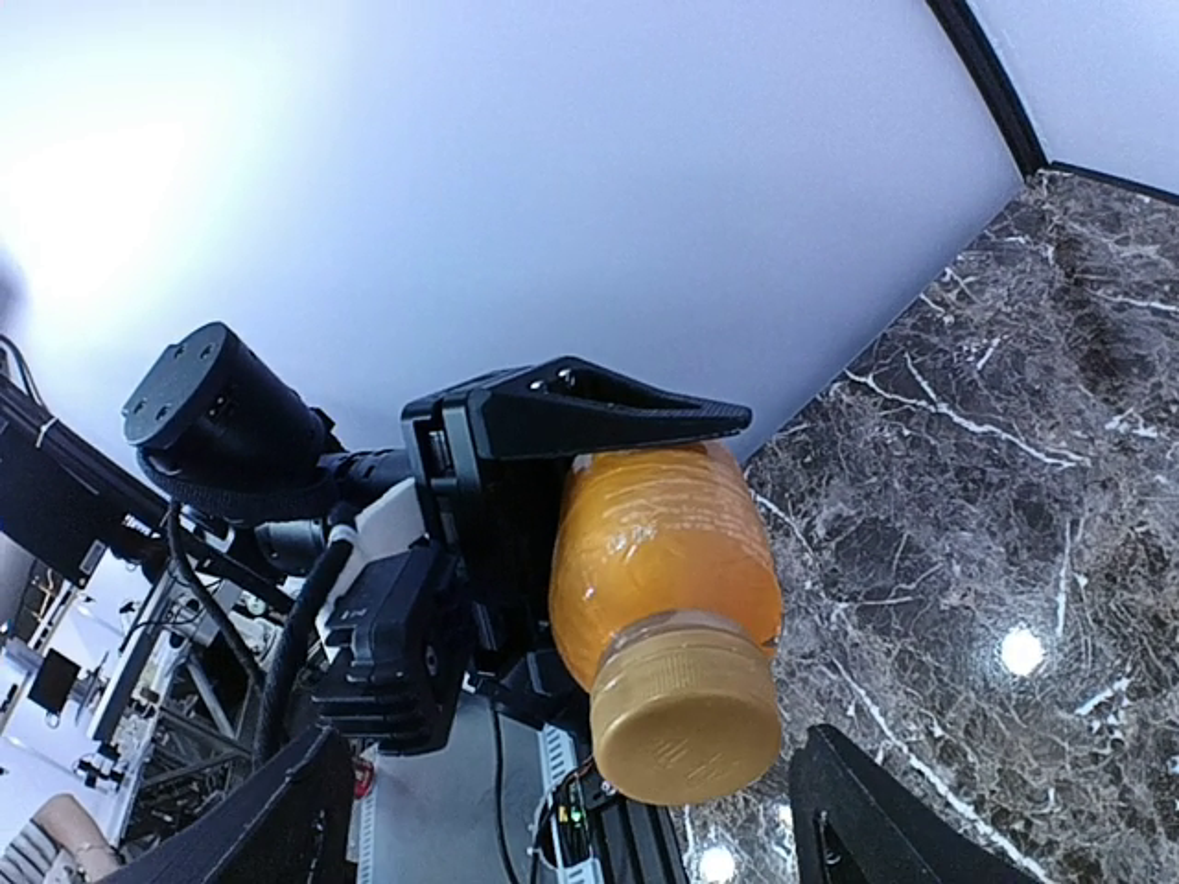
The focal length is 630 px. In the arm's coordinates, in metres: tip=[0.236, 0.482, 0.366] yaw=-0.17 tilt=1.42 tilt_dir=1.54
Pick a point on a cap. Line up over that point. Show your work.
Cap: pixel (686, 726)
Spot straight below the gripper: (717, 816)
Offset right in the image ≈ 0.008 m, after correcting for the viewing angle (in raw pixels, the point is left of the landing spot)
Offset up in the image ≈ 0.013 m
Image right, in the arm's axes = (cos(yaw), sin(yaw)) = (cos(-0.17), sin(-0.17)) = (0.986, -0.169)
Image up, in the arm's axes = (-sin(yaw), cos(yaw)) = (0.169, 0.986)
Move = offset right × image right + offset up × image up = 0.008 × (0.986, -0.169) + 0.013 × (0.169, 0.986) = (0.010, 0.011) m
New position = tip + move = (0.236, 0.482) + (0.010, 0.011) = (0.246, 0.493) m
Length of the move = √(0.010² + 0.011²) = 0.015 m
Lined up already (within 0.02 m)? 0.015 < 0.02, so yes
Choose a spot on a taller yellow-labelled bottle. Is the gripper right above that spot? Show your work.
Taller yellow-labelled bottle: pixel (665, 597)
Spot straight below the gripper: (717, 816)
Offset right in the image ≈ 0.007 m, after correcting for the viewing angle (in raw pixels, the point is left of the landing spot)
Offset up in the image ≈ 0.045 m
Image right, in the arm's axes = (cos(yaw), sin(yaw)) = (cos(-0.17), sin(-0.17)) = (0.986, -0.169)
Image up, in the arm's axes = (-sin(yaw), cos(yaw)) = (0.169, 0.986)
Move = offset right × image right + offset up × image up = 0.007 × (0.986, -0.169) + 0.045 × (0.169, 0.986) = (0.015, 0.043) m
New position = tip + move = (0.236, 0.482) + (0.015, 0.043) = (0.251, 0.525) m
Length of the move = √(0.015² + 0.043²) = 0.046 m
Lined up (within 0.02 m)? 0.046 ≥ 0.02, so no
